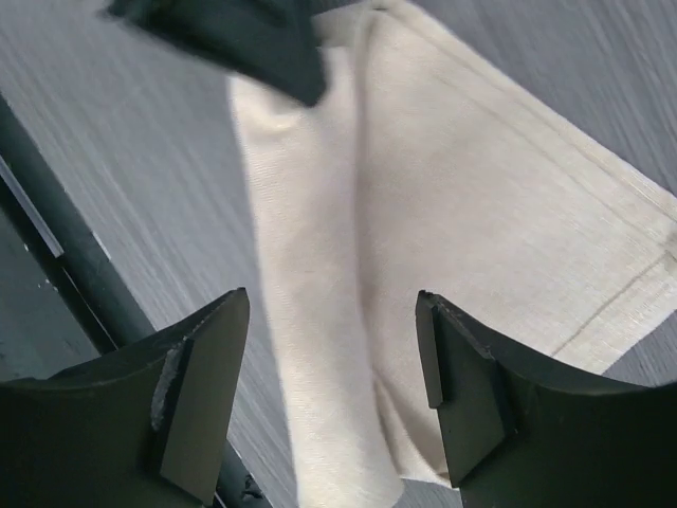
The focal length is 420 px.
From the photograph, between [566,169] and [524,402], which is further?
[566,169]

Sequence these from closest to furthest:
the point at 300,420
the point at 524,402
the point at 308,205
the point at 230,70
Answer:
the point at 524,402 < the point at 230,70 < the point at 308,205 < the point at 300,420

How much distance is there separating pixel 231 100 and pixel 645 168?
0.644ft

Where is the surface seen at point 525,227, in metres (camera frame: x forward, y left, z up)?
(0.198, -0.089, 0.013)

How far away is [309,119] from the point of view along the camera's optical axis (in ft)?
0.579

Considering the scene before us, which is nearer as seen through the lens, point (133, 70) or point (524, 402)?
point (524, 402)

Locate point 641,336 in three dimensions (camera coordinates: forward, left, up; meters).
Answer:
(0.202, -0.149, -0.041)

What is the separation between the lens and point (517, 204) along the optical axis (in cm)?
19.6

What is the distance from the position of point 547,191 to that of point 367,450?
0.500 feet

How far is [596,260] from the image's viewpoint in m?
0.197

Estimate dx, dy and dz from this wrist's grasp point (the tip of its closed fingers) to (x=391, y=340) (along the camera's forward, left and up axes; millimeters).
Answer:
(71, -30, -28)

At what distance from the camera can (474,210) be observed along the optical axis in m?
0.199

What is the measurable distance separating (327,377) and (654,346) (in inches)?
6.37

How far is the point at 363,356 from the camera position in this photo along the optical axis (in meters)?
0.200

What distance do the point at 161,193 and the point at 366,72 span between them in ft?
0.401

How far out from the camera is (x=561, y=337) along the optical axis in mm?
207

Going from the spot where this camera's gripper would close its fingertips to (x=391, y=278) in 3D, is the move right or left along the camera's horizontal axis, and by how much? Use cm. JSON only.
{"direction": "right", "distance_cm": 2.9}

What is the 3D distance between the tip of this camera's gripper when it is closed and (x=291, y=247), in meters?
0.047

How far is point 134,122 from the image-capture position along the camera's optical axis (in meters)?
0.212

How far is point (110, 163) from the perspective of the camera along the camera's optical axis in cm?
21.9

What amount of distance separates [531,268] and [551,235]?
1.8 cm

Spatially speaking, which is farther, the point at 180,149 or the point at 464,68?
the point at 180,149

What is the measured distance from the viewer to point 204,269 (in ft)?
0.741

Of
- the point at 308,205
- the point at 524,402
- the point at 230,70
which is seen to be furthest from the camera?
the point at 308,205

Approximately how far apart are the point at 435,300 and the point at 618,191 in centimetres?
11.8

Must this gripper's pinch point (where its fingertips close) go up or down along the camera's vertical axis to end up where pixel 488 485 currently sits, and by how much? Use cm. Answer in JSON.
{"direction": "down", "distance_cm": 3.0}

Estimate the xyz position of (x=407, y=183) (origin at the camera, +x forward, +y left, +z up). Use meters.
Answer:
(0.201, -0.033, 0.034)
